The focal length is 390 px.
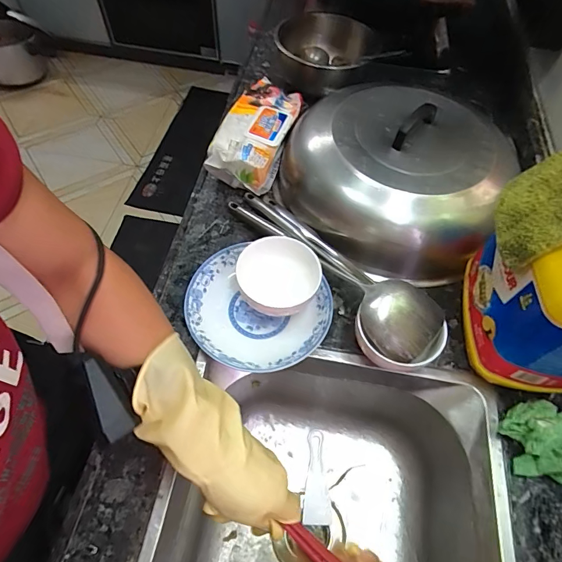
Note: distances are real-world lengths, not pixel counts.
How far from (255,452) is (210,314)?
0.218m

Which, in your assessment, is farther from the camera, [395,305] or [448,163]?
[448,163]

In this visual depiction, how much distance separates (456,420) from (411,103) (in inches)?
19.04

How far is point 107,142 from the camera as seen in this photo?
1890mm

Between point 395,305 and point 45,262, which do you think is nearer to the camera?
point 45,262

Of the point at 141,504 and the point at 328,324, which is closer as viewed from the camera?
the point at 141,504

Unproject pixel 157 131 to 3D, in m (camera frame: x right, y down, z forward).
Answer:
(-0.627, -0.757, 1.991)

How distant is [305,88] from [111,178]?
1.259 meters

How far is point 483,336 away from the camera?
19.21 inches

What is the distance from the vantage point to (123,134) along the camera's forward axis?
1.918 metres

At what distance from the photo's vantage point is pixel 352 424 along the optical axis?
0.662 meters

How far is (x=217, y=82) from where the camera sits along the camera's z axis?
6.482 ft

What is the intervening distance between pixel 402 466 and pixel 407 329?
29.3cm

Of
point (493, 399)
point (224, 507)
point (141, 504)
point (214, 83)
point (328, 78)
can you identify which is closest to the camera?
point (224, 507)

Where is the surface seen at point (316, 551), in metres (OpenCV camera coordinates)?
(0.034, 0.260, 0.377)

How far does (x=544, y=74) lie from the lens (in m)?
0.767

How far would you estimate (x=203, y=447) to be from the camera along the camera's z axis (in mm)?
335

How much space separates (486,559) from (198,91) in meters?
2.127

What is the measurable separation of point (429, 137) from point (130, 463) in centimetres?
61.9

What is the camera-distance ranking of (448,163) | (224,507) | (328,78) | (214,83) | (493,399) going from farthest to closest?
(214,83), (328,78), (448,163), (493,399), (224,507)

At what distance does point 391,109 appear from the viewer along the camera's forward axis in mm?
638

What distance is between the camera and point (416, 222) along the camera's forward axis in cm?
57.4

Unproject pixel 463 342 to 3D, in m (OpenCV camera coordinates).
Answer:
(0.257, 0.087, 0.554)
